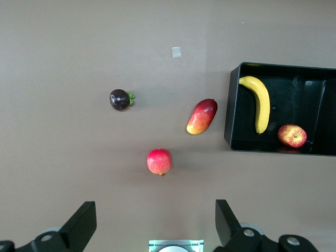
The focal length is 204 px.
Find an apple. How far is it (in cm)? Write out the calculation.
Pixel: (291, 135)
Opposite edges: (287, 145), (297, 125)
Span in pixels = √((297 - 287)² + (145 - 125)²) = 22 px
Actual span ≈ 6.5 cm
Distance from the camera = focal length · actual span / span in pixels = 204 · 6.5 / 22 = 60.3 cm
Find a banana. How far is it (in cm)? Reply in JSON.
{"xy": [261, 102], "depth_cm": 60.4}
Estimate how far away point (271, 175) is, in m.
0.688
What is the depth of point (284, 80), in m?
0.633
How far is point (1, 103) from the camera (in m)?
0.628
